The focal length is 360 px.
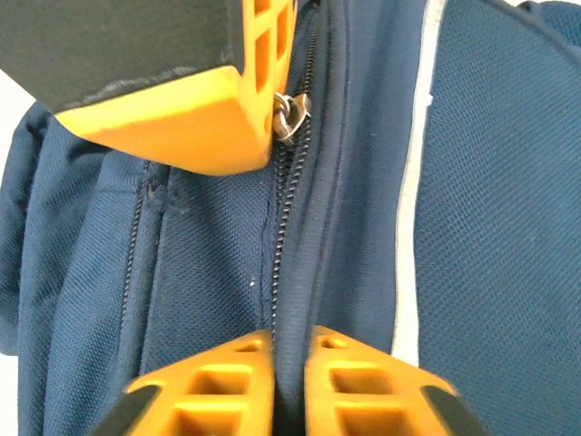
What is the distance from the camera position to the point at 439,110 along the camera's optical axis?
0.13 m

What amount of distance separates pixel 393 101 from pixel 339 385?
0.10 m

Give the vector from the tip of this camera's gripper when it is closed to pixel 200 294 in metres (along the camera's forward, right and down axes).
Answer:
(0.015, -0.029, -0.012)

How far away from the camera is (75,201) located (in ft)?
0.47

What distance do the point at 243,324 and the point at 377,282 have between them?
0.04m

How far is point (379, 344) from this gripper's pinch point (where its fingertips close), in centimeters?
3.4

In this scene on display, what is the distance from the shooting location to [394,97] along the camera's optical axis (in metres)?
0.13

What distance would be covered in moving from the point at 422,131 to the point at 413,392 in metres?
0.10

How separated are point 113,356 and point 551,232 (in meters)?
0.17

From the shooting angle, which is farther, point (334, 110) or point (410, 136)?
point (410, 136)

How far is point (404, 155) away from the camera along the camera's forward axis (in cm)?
12.8

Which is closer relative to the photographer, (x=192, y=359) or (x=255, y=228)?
(x=192, y=359)

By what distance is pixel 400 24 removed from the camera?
134 mm

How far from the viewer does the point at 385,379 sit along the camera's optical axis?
0.221 feet

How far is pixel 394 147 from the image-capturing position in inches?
5.03

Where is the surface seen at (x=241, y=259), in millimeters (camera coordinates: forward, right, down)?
(111, -16, 13)

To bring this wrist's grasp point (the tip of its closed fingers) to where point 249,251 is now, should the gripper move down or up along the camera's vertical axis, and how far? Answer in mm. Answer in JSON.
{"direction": "up", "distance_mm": 25}

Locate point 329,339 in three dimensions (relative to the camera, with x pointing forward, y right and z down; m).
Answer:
(0.083, 0.009, 0.029)

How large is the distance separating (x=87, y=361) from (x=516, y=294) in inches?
6.02

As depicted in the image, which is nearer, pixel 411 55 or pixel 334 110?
pixel 334 110

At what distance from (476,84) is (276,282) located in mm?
117

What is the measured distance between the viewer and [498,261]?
12.9cm

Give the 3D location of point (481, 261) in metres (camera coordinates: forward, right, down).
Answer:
(0.127, 0.068, 0.016)

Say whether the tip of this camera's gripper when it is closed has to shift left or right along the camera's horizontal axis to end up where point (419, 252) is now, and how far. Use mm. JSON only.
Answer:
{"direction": "right", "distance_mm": 43}

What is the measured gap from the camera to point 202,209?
11.8 centimetres
